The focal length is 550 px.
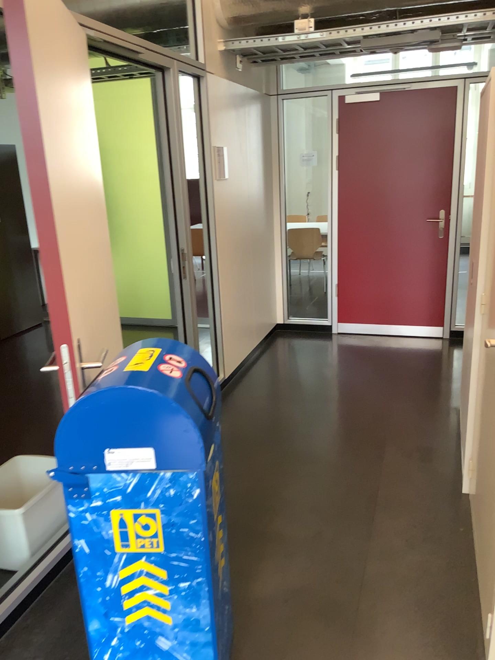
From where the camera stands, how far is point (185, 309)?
3.37m

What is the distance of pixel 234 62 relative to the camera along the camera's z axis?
4055 millimetres

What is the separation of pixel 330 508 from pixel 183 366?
1422mm

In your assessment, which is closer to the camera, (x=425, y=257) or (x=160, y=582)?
(x=160, y=582)

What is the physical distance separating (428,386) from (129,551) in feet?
9.55

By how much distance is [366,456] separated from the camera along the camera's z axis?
118 inches

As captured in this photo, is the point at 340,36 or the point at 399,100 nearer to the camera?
the point at 340,36

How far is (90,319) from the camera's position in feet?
6.15

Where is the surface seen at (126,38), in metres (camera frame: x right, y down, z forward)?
(-0.52, -1.24, 2.40)

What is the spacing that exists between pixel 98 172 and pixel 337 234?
3225 mm

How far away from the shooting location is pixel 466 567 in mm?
2172

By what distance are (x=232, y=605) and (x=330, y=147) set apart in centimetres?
385

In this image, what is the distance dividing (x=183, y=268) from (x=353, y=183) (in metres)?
2.18

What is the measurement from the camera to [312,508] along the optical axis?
8.48 feet

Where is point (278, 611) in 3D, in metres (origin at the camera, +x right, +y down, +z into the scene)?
(0.12, 1.05, 2.00)

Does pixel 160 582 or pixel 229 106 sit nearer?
pixel 160 582

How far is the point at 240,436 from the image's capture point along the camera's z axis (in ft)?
10.9

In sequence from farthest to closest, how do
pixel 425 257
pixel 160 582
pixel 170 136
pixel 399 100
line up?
pixel 425 257, pixel 399 100, pixel 170 136, pixel 160 582

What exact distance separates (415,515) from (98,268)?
5.78ft

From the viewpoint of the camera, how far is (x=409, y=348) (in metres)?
4.71

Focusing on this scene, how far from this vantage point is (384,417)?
3451 mm

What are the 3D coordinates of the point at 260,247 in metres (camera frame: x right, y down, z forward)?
(0.12, -0.65, 4.73)

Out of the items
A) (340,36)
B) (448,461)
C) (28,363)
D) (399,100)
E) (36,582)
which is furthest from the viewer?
(399,100)
